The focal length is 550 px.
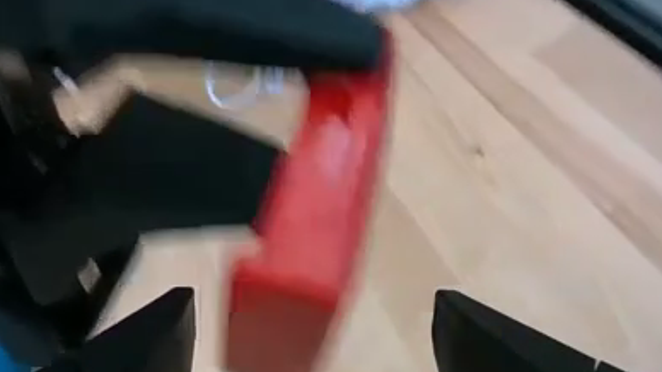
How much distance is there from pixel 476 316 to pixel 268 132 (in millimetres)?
390

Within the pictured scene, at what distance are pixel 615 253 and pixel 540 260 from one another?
0.040m

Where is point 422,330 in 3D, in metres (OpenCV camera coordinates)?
(0.055, 0.089, 0.345)

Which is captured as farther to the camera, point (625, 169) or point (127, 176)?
point (625, 169)

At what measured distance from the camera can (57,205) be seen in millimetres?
117

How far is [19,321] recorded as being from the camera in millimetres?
138

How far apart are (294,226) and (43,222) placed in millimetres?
71

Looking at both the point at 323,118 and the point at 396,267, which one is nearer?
the point at 323,118

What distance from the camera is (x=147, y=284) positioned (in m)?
0.421

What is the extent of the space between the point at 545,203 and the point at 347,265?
0.321m

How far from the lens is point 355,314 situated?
0.362m

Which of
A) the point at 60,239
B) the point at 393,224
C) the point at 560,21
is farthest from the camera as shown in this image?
the point at 560,21

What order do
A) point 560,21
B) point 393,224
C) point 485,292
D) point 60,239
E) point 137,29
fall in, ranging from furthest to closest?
point 560,21
point 393,224
point 485,292
point 60,239
point 137,29

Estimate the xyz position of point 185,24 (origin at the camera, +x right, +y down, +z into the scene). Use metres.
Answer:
(-0.023, -0.025, 0.085)

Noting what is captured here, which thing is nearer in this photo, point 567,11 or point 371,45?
point 371,45

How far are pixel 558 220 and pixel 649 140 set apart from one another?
78 millimetres

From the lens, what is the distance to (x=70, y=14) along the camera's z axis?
8.2 cm

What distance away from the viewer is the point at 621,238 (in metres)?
0.344

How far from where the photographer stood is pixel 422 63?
46.1cm

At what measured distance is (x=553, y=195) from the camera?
0.370m

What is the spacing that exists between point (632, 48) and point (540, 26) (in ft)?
0.215

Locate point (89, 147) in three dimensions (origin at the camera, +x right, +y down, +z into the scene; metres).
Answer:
(-0.059, -0.009, 0.129)

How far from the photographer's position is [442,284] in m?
0.357
